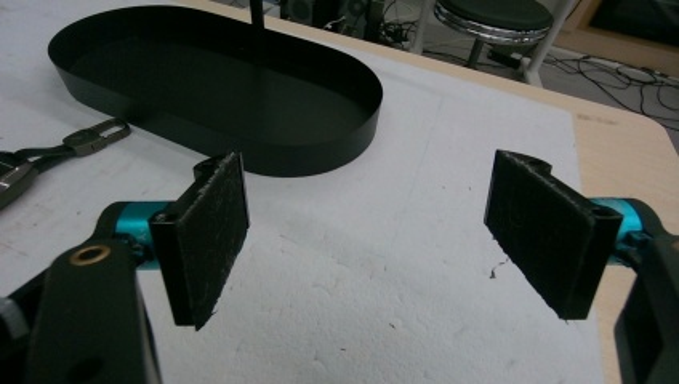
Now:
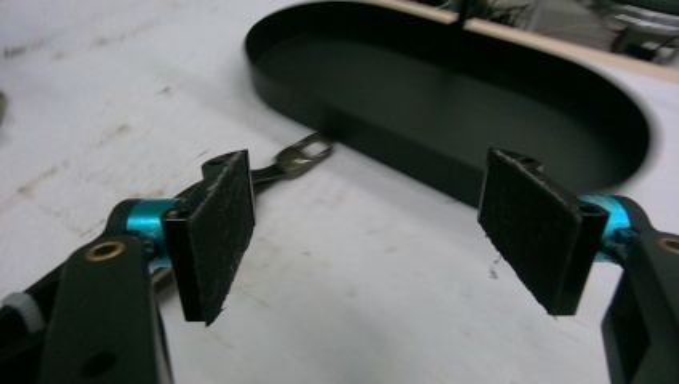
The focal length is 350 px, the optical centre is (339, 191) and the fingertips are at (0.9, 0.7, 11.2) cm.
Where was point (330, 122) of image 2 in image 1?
[130, 110]
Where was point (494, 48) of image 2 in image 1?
[290, 45]
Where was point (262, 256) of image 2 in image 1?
[33, 218]
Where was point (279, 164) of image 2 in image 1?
[69, 143]
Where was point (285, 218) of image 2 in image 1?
[66, 186]
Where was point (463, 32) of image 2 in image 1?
[264, 31]
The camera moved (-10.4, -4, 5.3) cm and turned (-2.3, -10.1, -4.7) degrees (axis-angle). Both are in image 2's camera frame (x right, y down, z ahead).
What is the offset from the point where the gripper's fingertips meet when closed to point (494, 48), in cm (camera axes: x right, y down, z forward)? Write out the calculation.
Match in image 1: (290, 45)
Lens distortion: small
With the camera's turn undone = (290, 45) rotated by (2.3, 10.1, 4.7) degrees = (364, 28)
Shift in x = 364 − 494 = -130 px
Pixels from centre = 364 − 339 = 25 px
Depth = (focal length × move right − pixels from centre × move ahead) ÷ shift = (350 × (-10.4) − 25 × 5.3) ÷ (-130) = (-3640 − 132.5) ÷ (-130) = -3772.5 ÷ (-130) = 29.0 cm
Right of the camera ≈ 13.0 cm
Down from the camera ≈ -12.0 cm
Offset = (right, down, depth) − fingertips = (13.0, -12.0, 29.0) − (0.9, 0.7, 11.2) = (12.1, -12.7, 17.8) cm
Would closing now pinch that exact spot? no
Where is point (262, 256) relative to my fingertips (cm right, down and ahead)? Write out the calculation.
Match in image 1: (33, 218)
Lens distortion: small
With the camera's turn undone = (33, 218) rotated by (2.3, 10.1, 4.7) degrees = (128, 182)
Shift in x = 128 − 262 = -134 px
Pixels from centre = 128 − 339 = -211 px
Depth = (focal length × move right − pixels from centre × move ahead) ÷ shift = (350 × (-10.4) − (-211) × 5.3) ÷ (-134) = (-3640 − (-1118.3)) ÷ (-134) = -2521.7 ÷ (-134) = 18.8 cm
Right of the camera = (x − centre x) × depth ÷ focal length = (262 − 339) × 18.8 ÷ 350 = -4.1 cm
Down from the camera = (y − centre y) × depth ÷ focal length = (256 − 191) × 18.8 ÷ 350 = 3.5 cm
Offset = (right, down, depth) − fingertips = (-4.1, 3.5, 18.8) − (0.9, 0.7, 11.2) = (-5.0, 2.8, 7.6) cm
Would closing now pinch that exact spot? no
